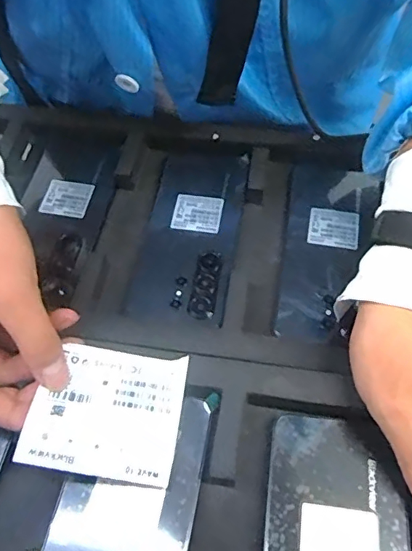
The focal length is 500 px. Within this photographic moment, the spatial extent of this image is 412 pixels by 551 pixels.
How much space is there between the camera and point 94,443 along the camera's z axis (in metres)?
0.28

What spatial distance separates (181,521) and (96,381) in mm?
92

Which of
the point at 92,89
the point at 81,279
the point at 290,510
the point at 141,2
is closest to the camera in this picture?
the point at 290,510

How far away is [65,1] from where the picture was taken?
368 millimetres

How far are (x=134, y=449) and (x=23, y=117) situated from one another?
339 mm

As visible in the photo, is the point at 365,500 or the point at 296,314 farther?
the point at 296,314

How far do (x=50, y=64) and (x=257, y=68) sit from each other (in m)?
0.17

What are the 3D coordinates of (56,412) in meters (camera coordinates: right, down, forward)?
(-0.084, 0.077, 0.282)

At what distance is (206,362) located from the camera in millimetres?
314

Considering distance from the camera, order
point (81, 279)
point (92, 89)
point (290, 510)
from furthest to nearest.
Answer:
point (92, 89) > point (81, 279) > point (290, 510)

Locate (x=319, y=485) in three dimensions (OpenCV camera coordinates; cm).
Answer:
(6.5, 11.9, 28.2)

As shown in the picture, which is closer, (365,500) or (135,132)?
(365,500)

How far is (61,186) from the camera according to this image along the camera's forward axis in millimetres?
444

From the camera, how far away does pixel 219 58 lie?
36.9cm

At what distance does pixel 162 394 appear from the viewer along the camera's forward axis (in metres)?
0.30

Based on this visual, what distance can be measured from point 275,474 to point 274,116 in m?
0.31

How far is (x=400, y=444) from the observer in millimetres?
260

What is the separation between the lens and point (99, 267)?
41.1 cm

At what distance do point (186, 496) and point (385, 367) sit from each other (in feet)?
0.44

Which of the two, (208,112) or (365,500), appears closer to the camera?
(365,500)

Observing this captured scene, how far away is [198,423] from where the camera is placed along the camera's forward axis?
305 millimetres

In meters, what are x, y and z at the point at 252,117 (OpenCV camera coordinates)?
(0.043, -0.145, 0.452)

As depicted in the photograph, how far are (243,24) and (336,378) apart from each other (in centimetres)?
25.2
